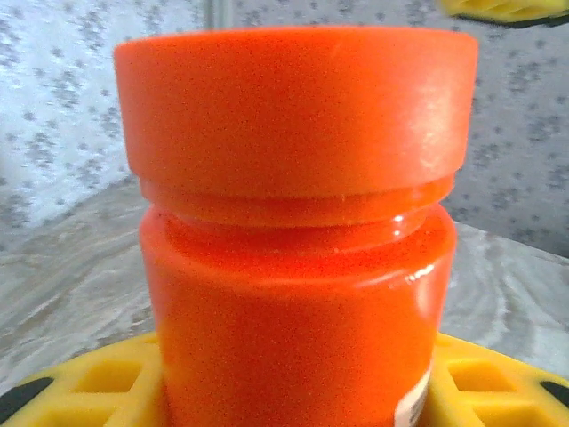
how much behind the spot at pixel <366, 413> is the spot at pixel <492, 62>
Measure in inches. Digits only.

18

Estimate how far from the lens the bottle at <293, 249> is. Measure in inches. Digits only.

2

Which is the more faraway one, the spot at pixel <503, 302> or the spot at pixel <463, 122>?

spot at pixel <503, 302>

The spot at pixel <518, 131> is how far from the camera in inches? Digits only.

22

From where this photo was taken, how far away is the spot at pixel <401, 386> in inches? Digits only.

2

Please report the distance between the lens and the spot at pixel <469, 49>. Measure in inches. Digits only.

2

